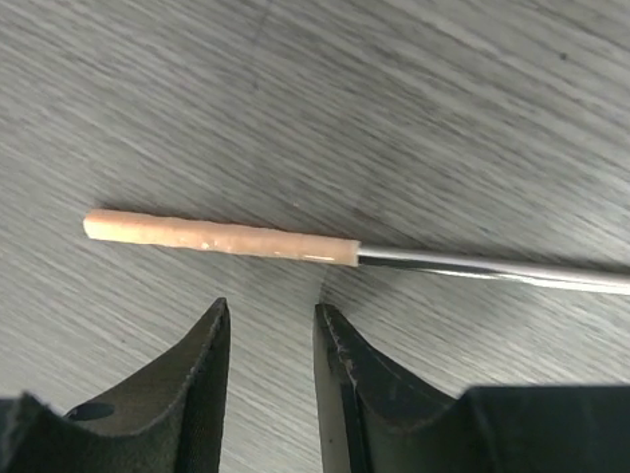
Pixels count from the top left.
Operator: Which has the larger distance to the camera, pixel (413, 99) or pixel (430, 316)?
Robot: pixel (430, 316)
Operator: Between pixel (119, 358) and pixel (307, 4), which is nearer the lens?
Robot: pixel (307, 4)
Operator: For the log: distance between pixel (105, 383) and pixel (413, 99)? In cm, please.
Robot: 15.7
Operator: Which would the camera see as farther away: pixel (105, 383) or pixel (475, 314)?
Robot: pixel (105, 383)
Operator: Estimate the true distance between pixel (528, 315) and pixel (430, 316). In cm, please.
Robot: 2.4
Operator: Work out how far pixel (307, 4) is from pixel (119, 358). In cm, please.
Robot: 13.9
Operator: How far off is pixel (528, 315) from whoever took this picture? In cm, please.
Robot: 13.4
